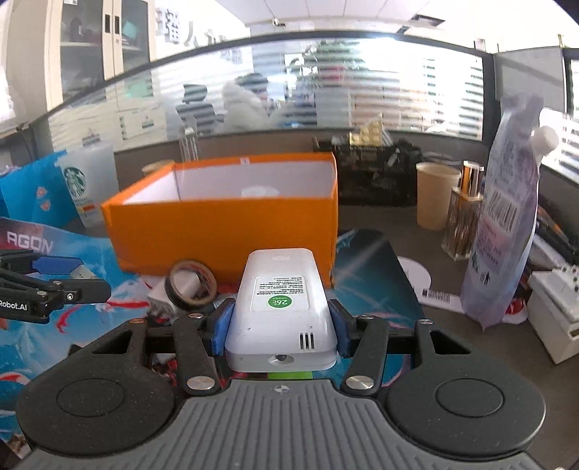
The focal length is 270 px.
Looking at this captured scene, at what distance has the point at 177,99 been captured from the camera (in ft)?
1.807

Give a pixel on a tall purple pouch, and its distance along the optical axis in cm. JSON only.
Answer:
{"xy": [507, 217], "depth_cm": 16.4}

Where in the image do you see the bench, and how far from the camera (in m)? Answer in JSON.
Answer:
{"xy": [380, 221], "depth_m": 0.424}

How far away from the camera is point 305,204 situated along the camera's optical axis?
0.793 feet

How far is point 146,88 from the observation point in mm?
543

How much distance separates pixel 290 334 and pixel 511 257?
19.6 centimetres

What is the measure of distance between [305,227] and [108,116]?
27.69 inches

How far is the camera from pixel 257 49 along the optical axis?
0.470 m

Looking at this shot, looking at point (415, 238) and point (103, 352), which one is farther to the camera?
point (415, 238)

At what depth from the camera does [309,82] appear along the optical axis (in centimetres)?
49.2

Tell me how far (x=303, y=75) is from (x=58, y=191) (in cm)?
65.4

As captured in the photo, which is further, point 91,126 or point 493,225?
point 91,126

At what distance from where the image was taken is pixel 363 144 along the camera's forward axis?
511 mm

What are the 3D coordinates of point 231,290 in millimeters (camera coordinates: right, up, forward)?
(-54, -56, 296)

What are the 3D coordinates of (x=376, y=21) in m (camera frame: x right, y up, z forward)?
(1.700, 3.862, 3.344)

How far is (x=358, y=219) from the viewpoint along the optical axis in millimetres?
438

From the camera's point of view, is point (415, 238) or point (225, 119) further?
point (225, 119)

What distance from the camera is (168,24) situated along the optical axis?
1714 millimetres

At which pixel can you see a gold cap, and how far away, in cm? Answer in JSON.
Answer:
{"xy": [471, 179], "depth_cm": 26.5}

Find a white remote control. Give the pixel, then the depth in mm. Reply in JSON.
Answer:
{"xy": [280, 304], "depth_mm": 122}

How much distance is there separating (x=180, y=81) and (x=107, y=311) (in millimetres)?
530
